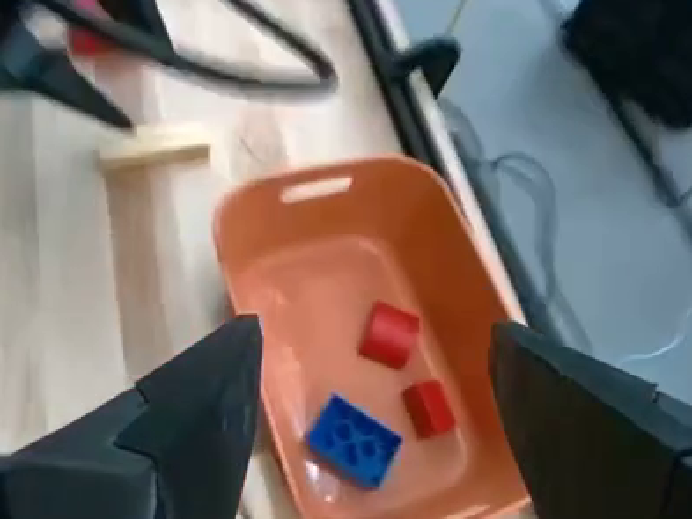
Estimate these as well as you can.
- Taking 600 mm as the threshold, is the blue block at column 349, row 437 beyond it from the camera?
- No
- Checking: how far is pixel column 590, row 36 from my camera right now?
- About 1842 mm
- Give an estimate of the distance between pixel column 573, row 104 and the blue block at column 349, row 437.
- About 1783 mm
